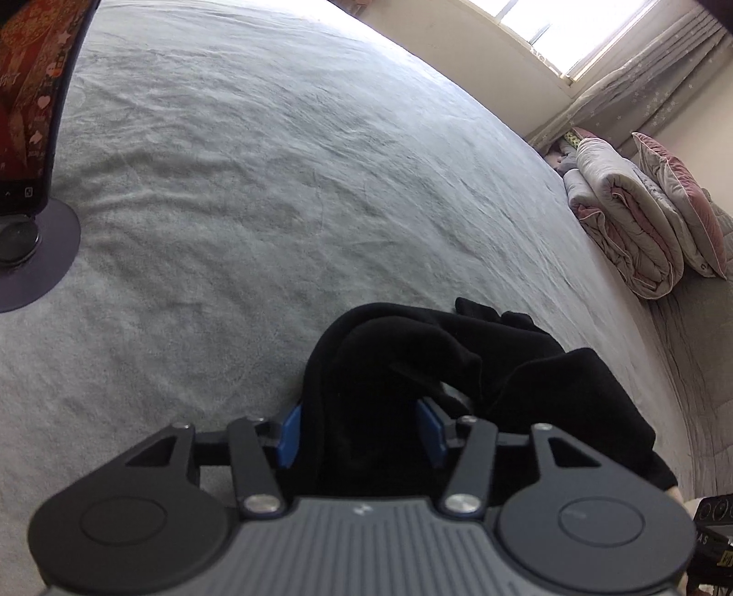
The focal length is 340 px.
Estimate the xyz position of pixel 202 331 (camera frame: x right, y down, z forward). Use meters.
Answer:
(-0.076, 0.004, 0.152)

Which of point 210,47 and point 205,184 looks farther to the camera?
point 210,47

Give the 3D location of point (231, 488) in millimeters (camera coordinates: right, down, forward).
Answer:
(-53, 68, 122)

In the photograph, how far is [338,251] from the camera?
9.02 inches

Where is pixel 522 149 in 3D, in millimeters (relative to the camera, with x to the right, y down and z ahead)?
(591, -635, 1035)

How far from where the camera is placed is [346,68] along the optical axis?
0.494 meters

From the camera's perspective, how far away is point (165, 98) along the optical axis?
0.217 meters

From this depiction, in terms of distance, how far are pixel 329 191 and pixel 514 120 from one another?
240.2 cm

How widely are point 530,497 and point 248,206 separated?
0.215m

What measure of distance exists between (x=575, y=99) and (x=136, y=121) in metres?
2.560

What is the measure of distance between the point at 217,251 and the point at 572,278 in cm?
57.2

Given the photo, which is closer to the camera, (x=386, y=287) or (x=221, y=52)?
(x=386, y=287)

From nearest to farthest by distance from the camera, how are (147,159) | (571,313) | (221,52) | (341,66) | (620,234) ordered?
(147,159)
(221,52)
(571,313)
(341,66)
(620,234)

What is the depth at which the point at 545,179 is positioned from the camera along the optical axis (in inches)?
36.76

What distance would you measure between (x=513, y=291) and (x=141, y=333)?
34.8 cm

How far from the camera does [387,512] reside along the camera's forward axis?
0.057 m

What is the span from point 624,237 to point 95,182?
1.273 metres

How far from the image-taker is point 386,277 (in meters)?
0.242

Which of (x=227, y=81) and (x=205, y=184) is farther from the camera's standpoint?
(x=227, y=81)

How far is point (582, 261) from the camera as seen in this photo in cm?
63.2

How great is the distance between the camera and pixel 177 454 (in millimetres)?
71

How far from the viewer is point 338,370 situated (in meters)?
0.148

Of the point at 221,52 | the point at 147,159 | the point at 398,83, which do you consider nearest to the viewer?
the point at 147,159
